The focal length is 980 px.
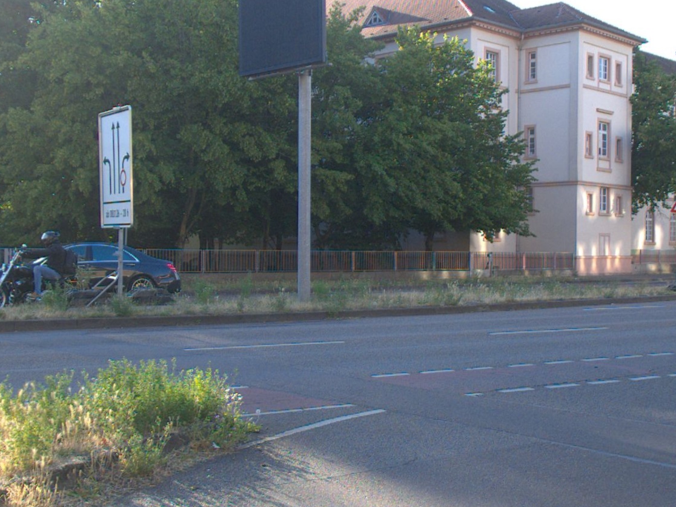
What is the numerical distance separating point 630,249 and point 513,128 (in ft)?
31.4

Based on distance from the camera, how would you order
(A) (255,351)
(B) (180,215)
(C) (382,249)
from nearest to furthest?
(A) (255,351) → (B) (180,215) → (C) (382,249)

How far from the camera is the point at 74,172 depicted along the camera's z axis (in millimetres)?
33556

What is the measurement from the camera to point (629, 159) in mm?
55700

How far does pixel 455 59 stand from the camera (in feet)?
146

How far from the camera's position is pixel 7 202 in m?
33.6

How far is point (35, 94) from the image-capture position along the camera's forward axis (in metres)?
38.9

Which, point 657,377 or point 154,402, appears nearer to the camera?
point 154,402

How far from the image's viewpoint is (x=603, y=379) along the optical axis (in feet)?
37.6

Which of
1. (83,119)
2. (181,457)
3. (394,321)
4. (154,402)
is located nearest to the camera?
(181,457)

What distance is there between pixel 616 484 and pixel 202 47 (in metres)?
31.3

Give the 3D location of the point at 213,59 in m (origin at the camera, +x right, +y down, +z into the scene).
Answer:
(-4.54, -6.74, 35.78)

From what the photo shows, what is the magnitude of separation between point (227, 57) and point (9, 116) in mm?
9209

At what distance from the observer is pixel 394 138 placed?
37533 millimetres

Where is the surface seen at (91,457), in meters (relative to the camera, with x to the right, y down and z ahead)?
(-1.60, 1.27, 6.40)

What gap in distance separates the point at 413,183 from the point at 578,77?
58.3 feet

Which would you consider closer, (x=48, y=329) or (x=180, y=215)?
(x=48, y=329)

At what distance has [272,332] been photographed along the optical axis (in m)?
16.1

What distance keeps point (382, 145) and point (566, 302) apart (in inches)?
631

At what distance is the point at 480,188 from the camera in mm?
43495

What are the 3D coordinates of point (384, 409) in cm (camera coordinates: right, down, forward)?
(44, 141, 924)

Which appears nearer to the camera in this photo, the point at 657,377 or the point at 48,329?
the point at 657,377

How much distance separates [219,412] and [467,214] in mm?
36417
